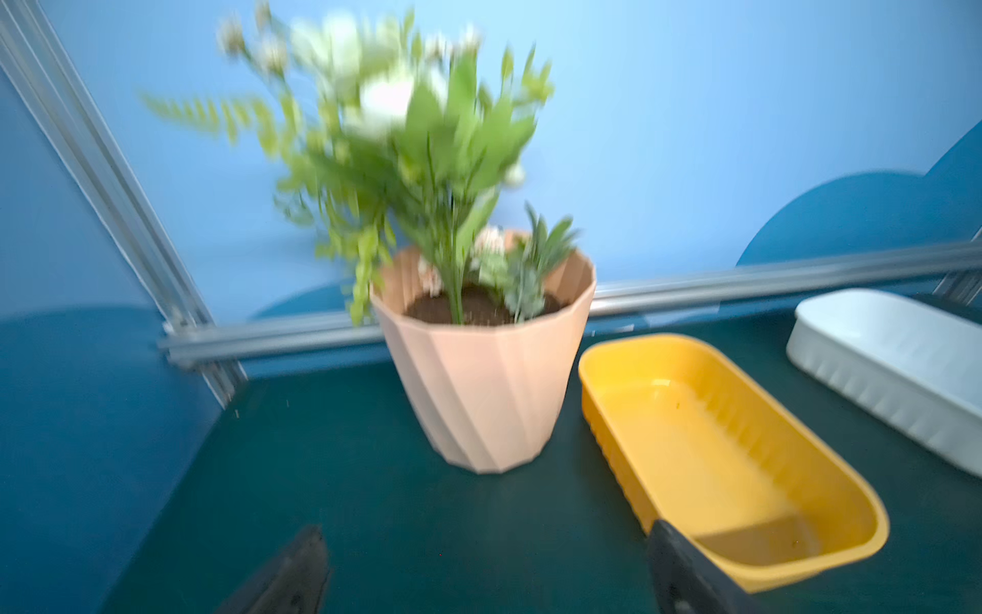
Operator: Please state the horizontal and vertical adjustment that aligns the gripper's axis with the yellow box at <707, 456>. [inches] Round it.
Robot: Move the gripper 9 in to the right and 7 in down.
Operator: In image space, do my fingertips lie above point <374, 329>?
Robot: No.
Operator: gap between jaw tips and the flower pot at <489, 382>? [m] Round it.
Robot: I estimate 0.17 m.
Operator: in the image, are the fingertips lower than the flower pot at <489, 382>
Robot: Yes.
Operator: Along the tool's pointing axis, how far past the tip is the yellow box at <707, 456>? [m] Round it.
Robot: Around 0.18 m forward.
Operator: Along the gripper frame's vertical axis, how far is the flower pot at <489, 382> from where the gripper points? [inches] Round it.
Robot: In the gripper's own frame, the vertical correction needed to align with the flower pot at <489, 382> is 3 in down.
